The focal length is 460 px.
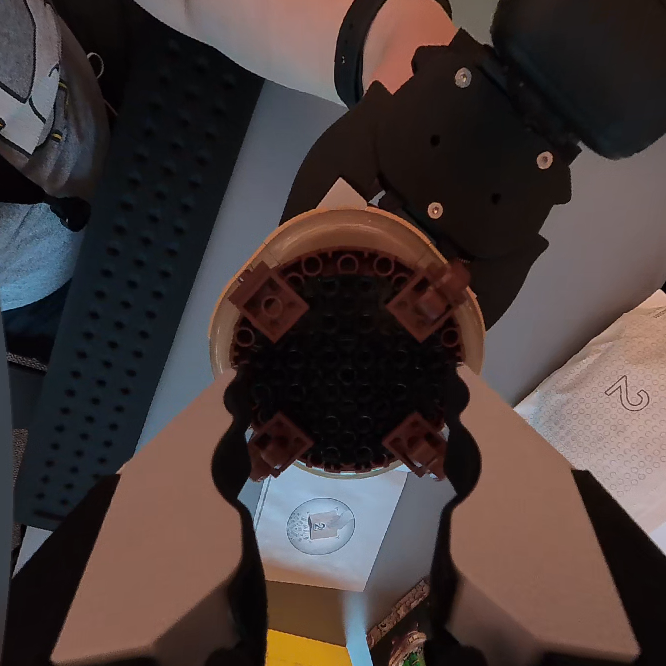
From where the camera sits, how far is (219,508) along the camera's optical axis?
0.262 ft

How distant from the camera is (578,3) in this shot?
0.10 m

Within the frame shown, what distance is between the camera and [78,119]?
44.5cm

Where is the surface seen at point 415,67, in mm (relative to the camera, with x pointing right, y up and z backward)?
(30, 91, -182)

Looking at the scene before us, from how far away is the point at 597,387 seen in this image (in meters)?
0.50

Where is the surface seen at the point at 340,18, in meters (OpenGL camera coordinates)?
(0.005, 0.165, -0.282)

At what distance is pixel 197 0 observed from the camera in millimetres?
337

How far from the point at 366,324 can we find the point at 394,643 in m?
0.60

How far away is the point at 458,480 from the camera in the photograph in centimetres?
10.0

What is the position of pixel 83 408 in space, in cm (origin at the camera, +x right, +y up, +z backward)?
(-25.6, -8.4, -48.0)

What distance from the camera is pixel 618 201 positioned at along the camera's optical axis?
530 millimetres

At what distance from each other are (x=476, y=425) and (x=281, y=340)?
0.07 m

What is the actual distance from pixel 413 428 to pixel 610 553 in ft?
0.26

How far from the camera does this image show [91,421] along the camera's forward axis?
48.5 cm

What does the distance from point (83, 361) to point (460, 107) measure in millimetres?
430

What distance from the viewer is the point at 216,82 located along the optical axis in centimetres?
43.8

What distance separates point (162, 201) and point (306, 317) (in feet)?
1.17
